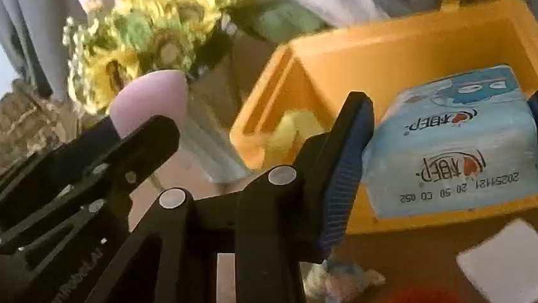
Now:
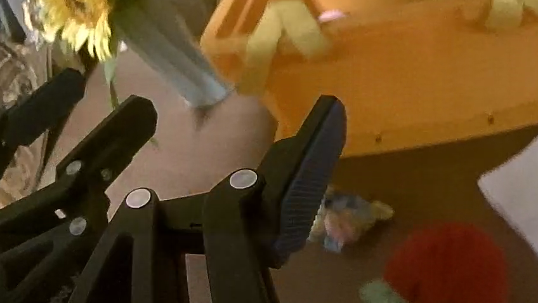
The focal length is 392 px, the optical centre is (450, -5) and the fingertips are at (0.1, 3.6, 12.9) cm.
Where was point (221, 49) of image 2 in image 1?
[246, 143]
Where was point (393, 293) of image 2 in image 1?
out of view
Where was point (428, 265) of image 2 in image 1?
out of view
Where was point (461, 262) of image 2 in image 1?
out of view
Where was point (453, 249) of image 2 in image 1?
out of view
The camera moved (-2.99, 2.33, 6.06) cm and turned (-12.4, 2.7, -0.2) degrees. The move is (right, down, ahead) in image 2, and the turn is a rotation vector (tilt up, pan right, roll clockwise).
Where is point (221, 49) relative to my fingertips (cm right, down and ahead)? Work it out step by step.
In image 1: (246, 143)
Lens distortion: too large to triangulate
Depth ≈ 22.2 cm
Right of the camera ≈ -14.9 cm
Down from the camera ≈ 3.5 cm
Offset = (right, down, depth) - fingertips = (-14.9, 3.5, 22.2) - (0.1, 3.6, 12.9) = (-15.0, -0.1, 9.3) cm
Is that point where the fingertips would close? no
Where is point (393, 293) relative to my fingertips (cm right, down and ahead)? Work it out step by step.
In image 1: out of view, so can't triangulate
Depth ≈ 16.1 cm
Right of the camera ≈ -3.0 cm
Down from the camera ≈ 15.6 cm
Offset = (right, down, depth) - fingertips = (-3.0, 15.6, 16.1) - (0.1, 3.6, 12.9) = (-3.1, 12.0, 3.2) cm
Is that point where the fingertips would close? no
